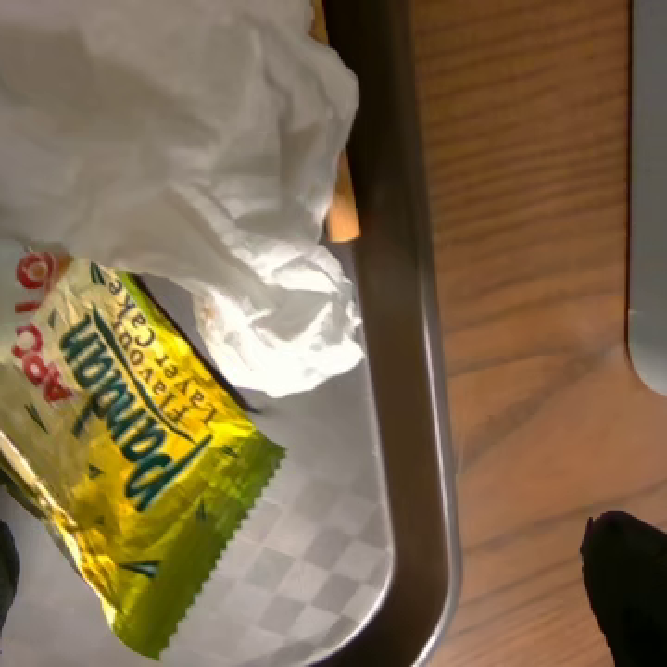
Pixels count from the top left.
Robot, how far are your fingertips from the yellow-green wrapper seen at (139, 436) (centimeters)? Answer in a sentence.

From the fingertips, the distance to the yellow-green wrapper seen at (139, 436) comes to 4.3 cm.

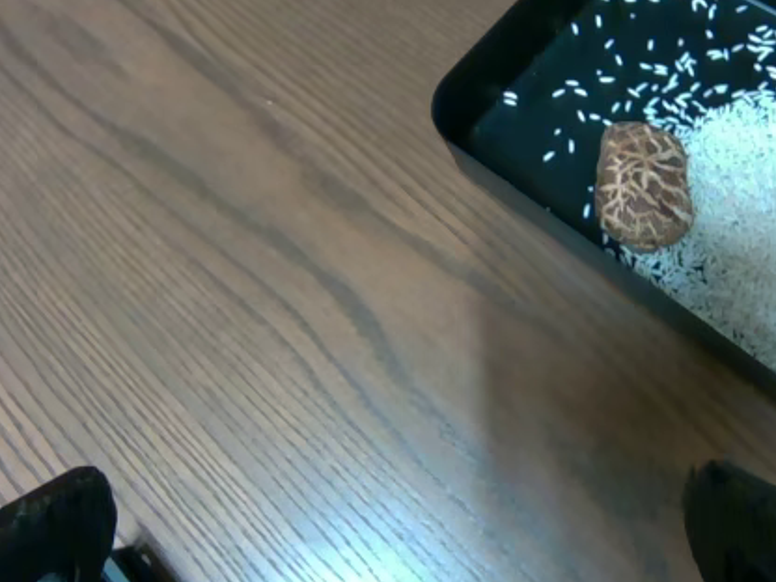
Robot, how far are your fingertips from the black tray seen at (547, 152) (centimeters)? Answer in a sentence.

From the fingertips, the distance to the black tray seen at (547, 152) comes to 24.2 cm.

